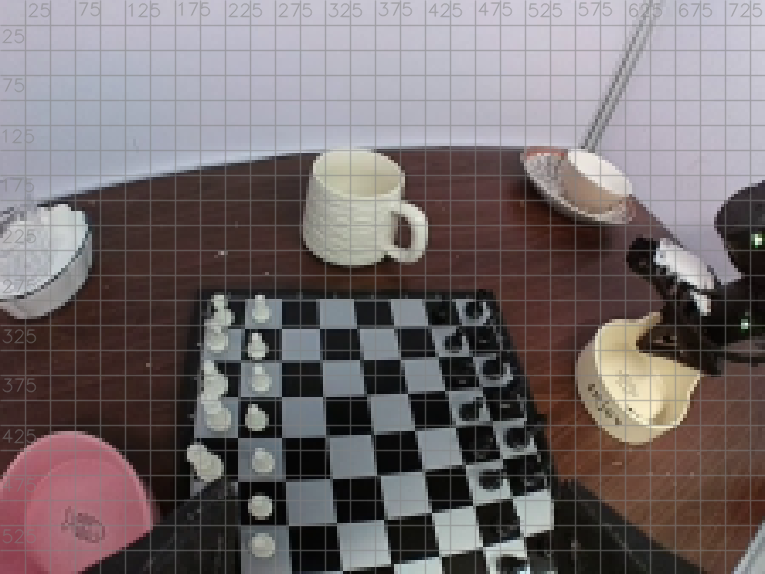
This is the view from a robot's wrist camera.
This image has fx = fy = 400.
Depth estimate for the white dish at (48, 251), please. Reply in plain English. 30.7 cm from the camera.
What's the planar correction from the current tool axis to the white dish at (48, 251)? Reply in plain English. About 35.8 cm to the left and 0.4 cm up.
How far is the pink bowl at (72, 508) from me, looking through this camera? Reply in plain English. About 19.2 cm.
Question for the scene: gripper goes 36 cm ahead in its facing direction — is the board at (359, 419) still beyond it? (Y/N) N
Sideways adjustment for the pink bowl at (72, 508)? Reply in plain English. Roughly 22.5 cm to the left for the pink bowl at (72, 508).
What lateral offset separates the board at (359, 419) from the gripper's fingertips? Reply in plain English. About 2.8 cm to the left.
